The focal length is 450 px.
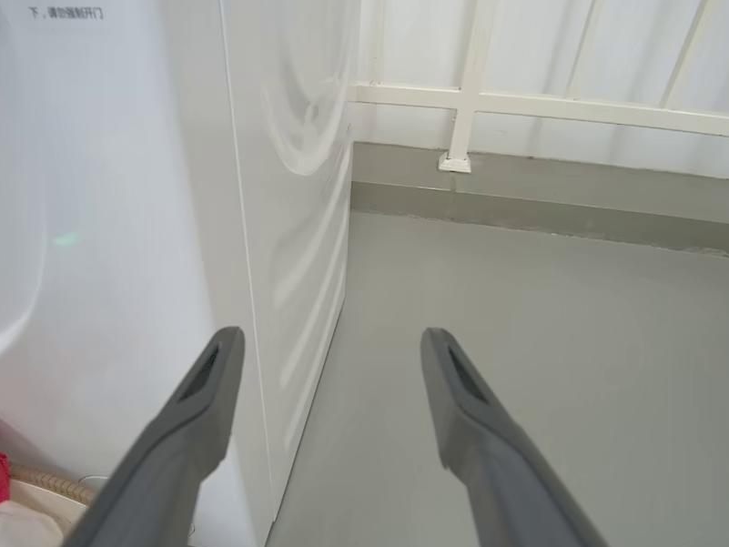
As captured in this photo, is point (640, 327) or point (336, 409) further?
point (640, 327)

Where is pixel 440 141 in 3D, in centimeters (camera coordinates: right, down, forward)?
(18.8, -33.5, 119.0)

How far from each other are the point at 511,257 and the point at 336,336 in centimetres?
44.8

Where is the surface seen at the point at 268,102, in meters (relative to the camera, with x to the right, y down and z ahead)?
(-0.058, -0.101, 0.267)

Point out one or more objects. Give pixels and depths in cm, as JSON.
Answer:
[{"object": "white railing", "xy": [555, 105], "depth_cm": 105.9}]

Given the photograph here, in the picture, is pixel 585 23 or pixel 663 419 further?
pixel 585 23

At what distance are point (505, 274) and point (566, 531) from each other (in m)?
0.884

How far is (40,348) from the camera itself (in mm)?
259

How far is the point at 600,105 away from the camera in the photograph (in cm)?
104.4

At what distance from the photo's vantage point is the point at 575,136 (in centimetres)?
118.7

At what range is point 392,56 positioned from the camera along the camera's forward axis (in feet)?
3.555

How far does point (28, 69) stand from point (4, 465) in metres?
0.344

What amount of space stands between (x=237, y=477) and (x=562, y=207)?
0.931 m

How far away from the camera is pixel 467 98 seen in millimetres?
1065

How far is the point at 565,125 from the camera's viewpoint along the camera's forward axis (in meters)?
1.176

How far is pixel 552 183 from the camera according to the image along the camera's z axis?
3.607 feet

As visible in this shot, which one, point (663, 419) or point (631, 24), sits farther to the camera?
point (631, 24)

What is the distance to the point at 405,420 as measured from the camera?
59.2 cm
